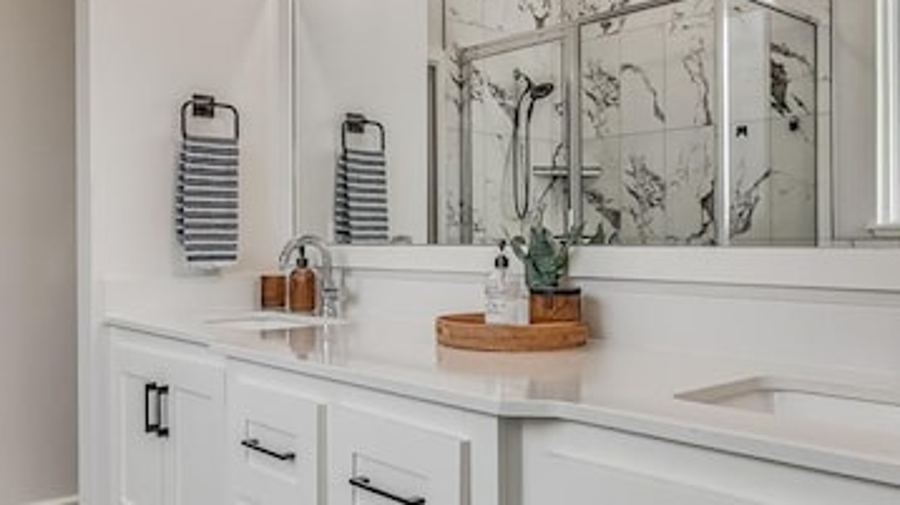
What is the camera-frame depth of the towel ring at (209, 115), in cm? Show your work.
Opposite edges: (179, 118), (240, 118)
Real size across the line of sight ≈ 18.3 cm
Apparent size = 240 - 179 = 61 px
Focal length ≈ 900 px
Depth = focal length × real size / apparent size = 900 × 18.3 / 61 = 270.0 cm
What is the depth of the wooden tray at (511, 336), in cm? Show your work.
Opposite edges: (435, 329), (588, 338)
Real size across the line of sight ≈ 30.5 cm
Apparent size = √((588 - 435)² + (338 - 329)²) = 153 px
Depth = focal length × real size / apparent size = 900 × 30.5 / 153 = 179.4 cm
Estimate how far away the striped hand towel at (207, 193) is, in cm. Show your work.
Opposite edges: (207, 136), (207, 268)
Real size across the line of sight ≈ 38.7 cm
Apparent size = 268 - 136 = 132 px
Depth = focal length × real size / apparent size = 900 × 38.7 / 132 = 263.9 cm
